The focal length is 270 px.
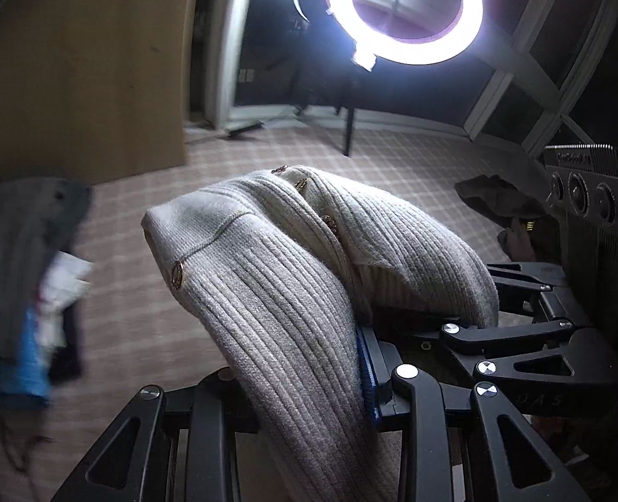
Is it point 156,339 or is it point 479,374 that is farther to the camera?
point 156,339

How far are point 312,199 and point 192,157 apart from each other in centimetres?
40.8

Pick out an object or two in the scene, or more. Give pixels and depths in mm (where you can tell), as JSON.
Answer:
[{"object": "lit ring light", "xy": [405, 8]}, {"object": "dark garment", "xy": [494, 200], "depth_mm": 509}, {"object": "thin stand", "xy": [348, 130]}, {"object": "checked carpet", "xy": [150, 327], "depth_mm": 261}, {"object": "cream ribbed cardigan", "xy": [280, 283], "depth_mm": 89}, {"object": "wooden board", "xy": [84, 87]}]

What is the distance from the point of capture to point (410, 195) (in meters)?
0.505

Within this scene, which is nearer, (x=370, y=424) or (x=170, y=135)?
(x=370, y=424)

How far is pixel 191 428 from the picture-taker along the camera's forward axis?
5.5 centimetres

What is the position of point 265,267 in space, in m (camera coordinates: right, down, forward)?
(-0.015, 0.006, 0.091)

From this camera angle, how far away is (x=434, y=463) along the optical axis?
41 millimetres

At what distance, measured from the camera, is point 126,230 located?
0.322 m

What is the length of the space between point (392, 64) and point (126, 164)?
25.68 inches

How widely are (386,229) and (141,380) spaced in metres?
0.287

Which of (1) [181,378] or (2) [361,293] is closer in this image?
(2) [361,293]

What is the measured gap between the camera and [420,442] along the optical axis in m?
0.049

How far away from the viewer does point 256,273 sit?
90 mm

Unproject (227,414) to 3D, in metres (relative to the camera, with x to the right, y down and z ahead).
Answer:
(-0.026, 0.050, 0.069)

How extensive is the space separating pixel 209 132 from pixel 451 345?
0.550m

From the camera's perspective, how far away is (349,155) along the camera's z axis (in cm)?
53.6

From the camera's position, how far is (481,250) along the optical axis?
453 mm
